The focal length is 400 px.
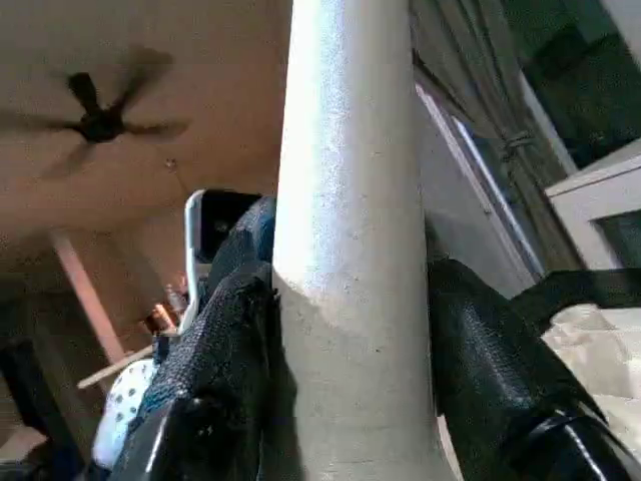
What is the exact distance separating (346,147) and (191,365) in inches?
2.41

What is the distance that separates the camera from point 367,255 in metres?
0.089

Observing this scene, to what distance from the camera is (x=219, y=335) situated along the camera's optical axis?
7.3cm

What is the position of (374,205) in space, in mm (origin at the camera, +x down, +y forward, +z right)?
(-9, 93, 12)

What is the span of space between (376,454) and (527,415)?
0.029 m

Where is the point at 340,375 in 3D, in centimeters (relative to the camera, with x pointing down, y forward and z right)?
(2.7, 8.0, 0.4)

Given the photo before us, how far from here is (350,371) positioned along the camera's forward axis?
0.264 ft

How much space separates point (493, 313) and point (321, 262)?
3.7 centimetres

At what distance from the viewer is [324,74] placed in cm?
10.9

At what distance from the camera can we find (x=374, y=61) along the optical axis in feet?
0.357

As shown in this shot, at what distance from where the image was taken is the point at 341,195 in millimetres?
93

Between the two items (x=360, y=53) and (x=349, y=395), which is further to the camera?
(x=360, y=53)

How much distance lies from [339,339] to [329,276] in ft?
0.046

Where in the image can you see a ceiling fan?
[99,120]

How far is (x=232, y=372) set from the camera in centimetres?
6.9

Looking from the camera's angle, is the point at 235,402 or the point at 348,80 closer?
the point at 235,402

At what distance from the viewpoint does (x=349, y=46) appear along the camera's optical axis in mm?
110
